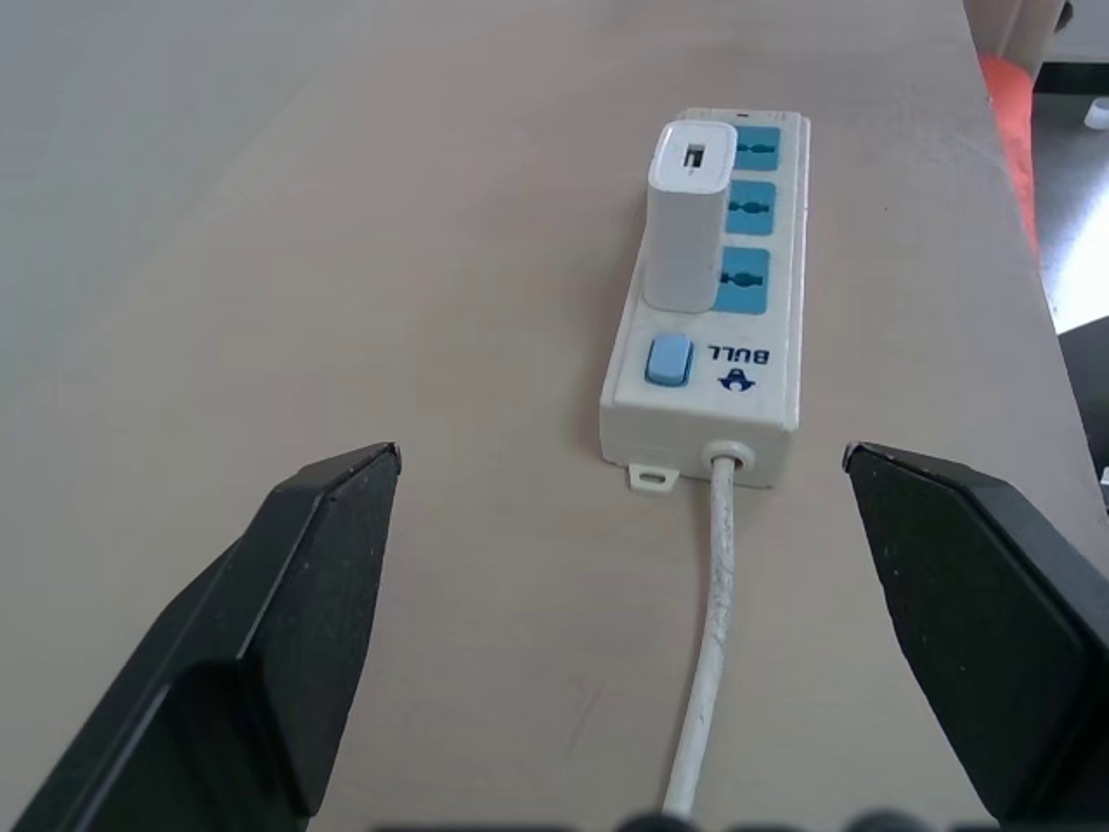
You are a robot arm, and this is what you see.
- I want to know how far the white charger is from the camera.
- ~0.197 m.
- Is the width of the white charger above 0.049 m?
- No.
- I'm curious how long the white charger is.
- ~0.057 m.
